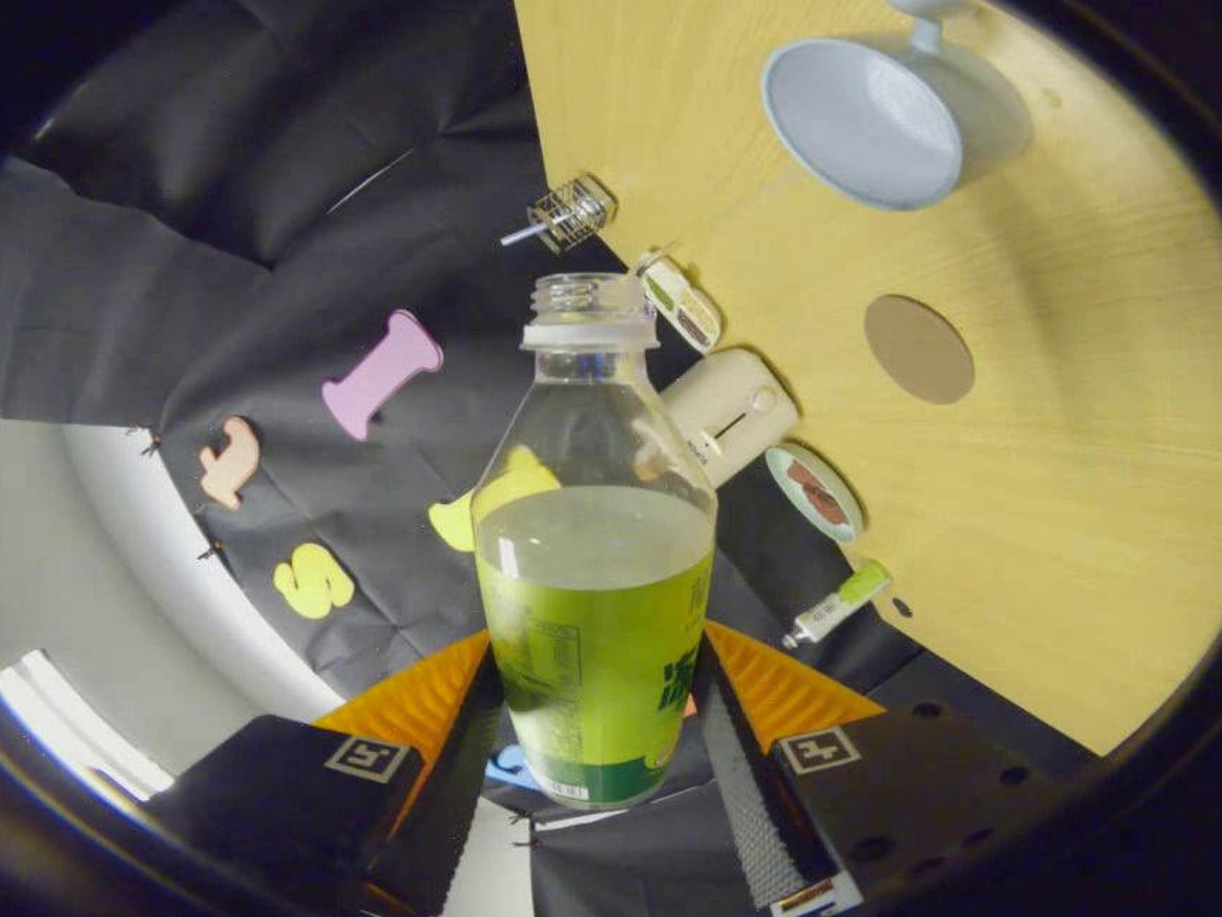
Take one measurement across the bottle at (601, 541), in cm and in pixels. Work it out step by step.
Physical size ~ 5.6 cm
Edges: (474, 541), (712, 541)
Apparent size = 712 - 474 = 238 px
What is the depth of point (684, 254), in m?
0.56
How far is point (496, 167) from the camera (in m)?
0.74
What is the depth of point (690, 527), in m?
0.10
